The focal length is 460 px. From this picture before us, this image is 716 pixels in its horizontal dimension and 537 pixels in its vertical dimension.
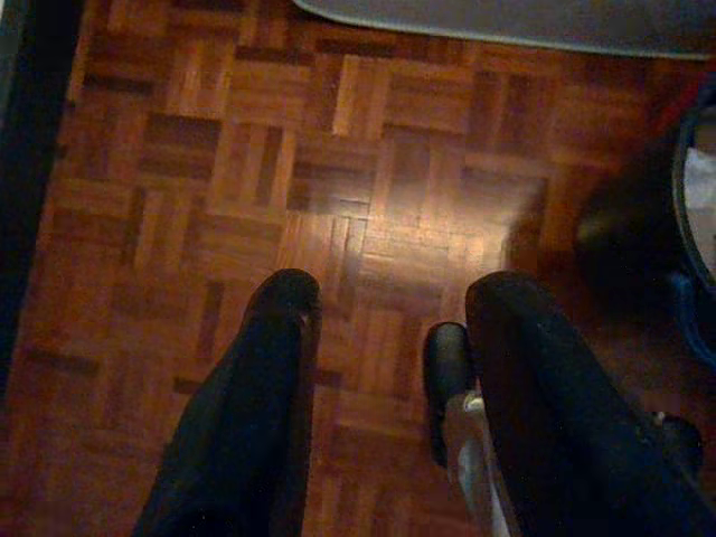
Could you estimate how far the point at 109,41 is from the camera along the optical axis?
69.6 centimetres

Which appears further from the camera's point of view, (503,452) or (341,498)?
(341,498)

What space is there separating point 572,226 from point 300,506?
0.638m

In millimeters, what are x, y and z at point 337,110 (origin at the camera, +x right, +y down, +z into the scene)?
(-35, -230, 660)

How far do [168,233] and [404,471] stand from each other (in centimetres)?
48.2

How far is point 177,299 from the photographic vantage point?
0.660 metres

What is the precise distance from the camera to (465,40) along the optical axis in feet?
2.131

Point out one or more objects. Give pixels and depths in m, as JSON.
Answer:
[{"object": "parquet floor", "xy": [337, 167], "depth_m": 0.656}]

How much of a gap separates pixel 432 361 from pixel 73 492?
555mm

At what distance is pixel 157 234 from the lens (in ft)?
2.196

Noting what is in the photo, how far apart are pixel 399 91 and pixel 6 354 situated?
698 mm

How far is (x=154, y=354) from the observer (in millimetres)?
657

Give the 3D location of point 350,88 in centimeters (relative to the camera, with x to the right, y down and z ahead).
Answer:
(-1.5, -26.1, 66.0)

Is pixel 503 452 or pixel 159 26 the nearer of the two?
pixel 503 452

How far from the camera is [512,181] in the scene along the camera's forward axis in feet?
2.089

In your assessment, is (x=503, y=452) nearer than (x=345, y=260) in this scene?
Yes

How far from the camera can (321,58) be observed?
665 millimetres

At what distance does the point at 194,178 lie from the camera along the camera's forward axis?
26.41 inches
